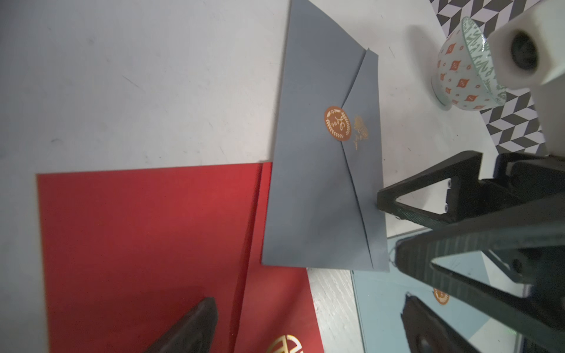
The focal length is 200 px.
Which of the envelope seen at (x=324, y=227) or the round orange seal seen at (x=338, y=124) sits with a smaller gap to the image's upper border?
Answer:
the round orange seal
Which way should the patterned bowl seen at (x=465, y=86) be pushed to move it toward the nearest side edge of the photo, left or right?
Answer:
right
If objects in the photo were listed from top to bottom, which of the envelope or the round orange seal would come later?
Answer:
the envelope
